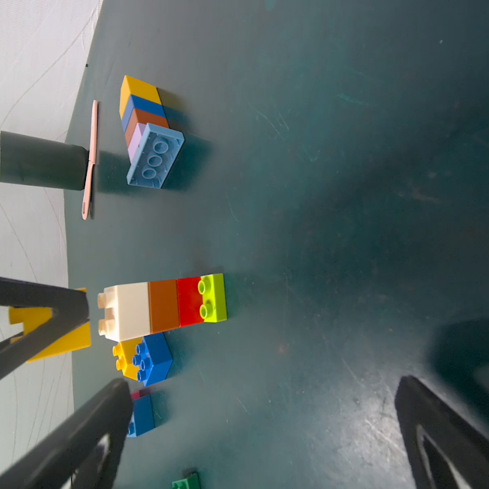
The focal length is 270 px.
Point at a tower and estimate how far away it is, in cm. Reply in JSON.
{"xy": [163, 307], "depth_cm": 18.5}
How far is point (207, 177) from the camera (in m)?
0.221
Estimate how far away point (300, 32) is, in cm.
15.6
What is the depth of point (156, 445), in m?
0.274
